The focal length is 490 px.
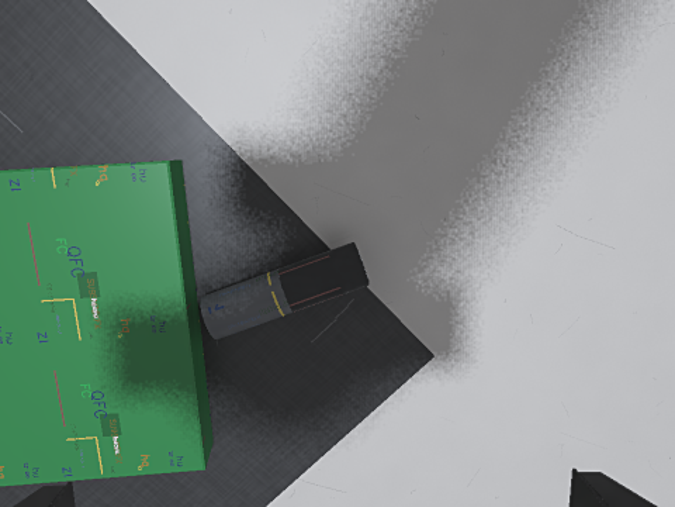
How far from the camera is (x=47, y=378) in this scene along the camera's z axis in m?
0.18

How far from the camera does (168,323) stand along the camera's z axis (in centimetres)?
18.3

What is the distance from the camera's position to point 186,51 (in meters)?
0.18

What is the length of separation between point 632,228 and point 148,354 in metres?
0.20

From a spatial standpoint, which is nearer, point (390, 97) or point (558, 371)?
point (390, 97)

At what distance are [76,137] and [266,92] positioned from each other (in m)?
0.07

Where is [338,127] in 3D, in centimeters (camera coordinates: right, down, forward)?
(0.0, -5.0, 19.5)

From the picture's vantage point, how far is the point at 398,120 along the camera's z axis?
7.74 inches

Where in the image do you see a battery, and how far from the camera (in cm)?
(283, 290), 18.8 cm

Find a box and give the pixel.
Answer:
(68, 318)

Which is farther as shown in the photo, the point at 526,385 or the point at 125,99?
the point at 526,385

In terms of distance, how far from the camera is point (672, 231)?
0.22m

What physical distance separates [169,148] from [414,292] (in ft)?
0.38

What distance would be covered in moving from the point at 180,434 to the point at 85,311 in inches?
2.36

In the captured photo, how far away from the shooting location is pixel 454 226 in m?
0.21

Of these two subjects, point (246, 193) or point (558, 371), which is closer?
point (246, 193)

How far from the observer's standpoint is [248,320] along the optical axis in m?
0.19

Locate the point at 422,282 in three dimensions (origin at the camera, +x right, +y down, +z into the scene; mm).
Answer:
(36, 12, 211)

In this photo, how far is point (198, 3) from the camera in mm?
182
